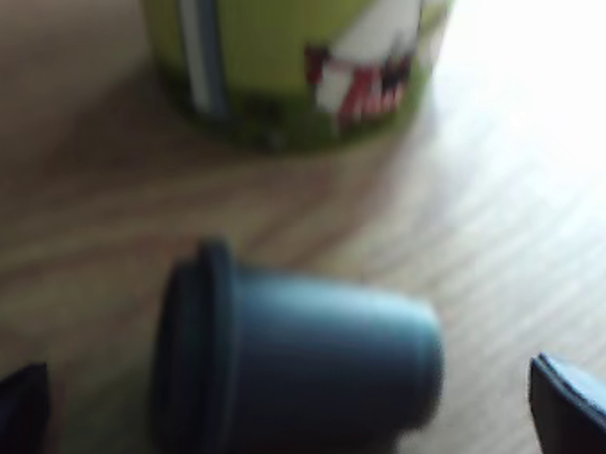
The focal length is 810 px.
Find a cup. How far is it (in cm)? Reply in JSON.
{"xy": [276, 363], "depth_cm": 11.7}
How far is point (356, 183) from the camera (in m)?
0.180
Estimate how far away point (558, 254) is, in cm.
16.4
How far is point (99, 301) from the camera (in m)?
0.159
